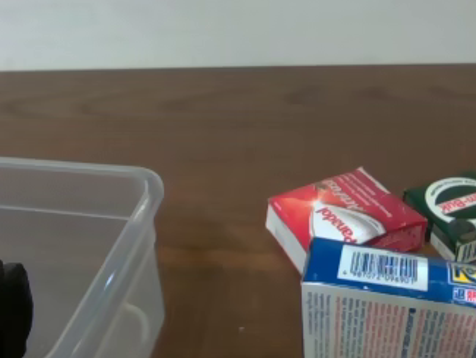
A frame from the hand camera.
The gripper-frame move from the fingertips to the blue-and-white box near (402, 333) is 2.1 inches right, 3.0 inches down and 2.5 inches forward.
